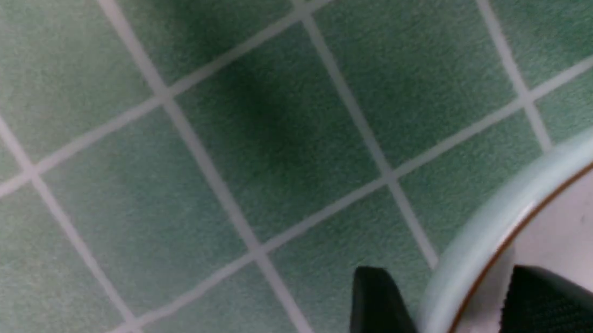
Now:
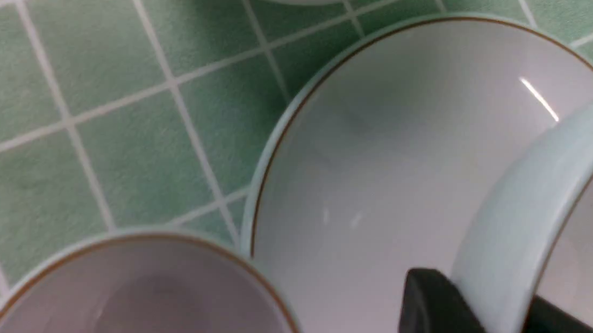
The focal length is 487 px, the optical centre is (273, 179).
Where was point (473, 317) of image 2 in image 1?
on the gripper
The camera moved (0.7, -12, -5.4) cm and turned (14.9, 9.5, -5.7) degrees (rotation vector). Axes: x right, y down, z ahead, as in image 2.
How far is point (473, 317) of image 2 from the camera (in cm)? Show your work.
In image 1: it moves with the camera, so can't triangulate
Depth ≈ 9.3 cm
